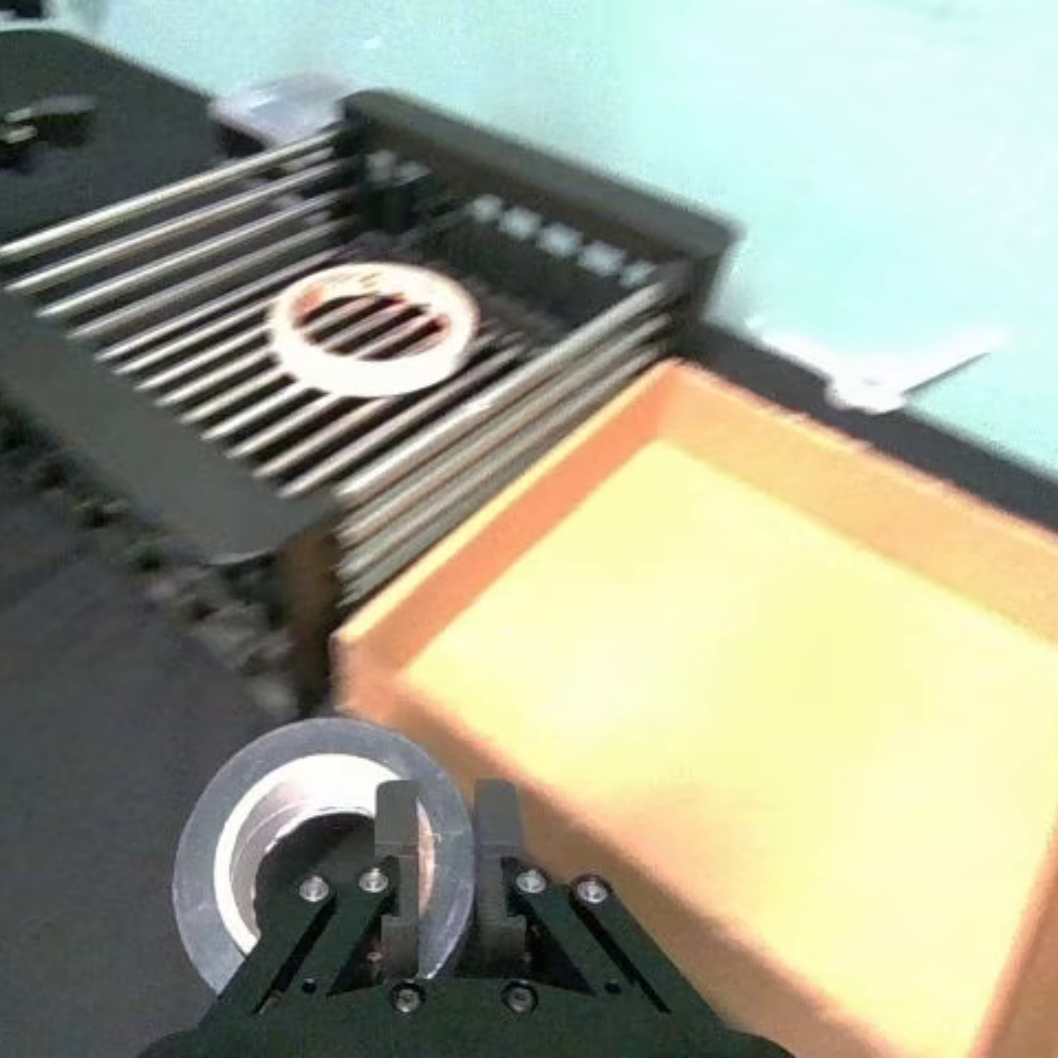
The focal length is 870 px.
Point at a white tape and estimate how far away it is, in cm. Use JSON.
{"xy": [349, 375], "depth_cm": 37.6}
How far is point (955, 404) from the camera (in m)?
0.40
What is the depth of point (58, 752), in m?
0.27
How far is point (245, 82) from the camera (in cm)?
65.2
